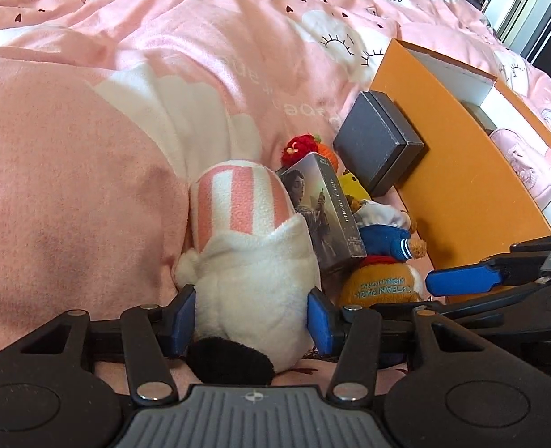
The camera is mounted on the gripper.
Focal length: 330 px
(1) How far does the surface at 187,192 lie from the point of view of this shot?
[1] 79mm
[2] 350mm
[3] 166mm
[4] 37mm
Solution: 3
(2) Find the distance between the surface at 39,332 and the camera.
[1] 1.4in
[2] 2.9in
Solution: 2
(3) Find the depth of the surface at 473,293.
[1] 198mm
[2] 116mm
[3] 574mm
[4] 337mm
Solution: 1
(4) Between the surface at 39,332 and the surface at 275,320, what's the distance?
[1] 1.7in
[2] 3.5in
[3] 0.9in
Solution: 2
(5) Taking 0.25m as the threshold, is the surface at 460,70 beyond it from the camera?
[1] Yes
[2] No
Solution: 1
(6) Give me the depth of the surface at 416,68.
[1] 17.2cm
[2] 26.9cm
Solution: 2
